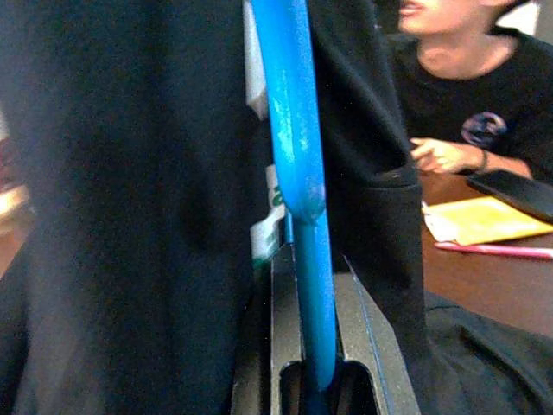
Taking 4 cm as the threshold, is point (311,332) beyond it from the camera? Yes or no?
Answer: Yes
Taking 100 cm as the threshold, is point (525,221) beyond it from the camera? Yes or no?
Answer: No
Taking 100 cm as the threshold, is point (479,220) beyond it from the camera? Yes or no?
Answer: No
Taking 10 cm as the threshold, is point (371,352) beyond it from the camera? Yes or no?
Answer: No
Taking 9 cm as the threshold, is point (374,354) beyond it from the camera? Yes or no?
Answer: No
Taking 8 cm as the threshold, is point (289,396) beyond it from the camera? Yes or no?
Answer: No
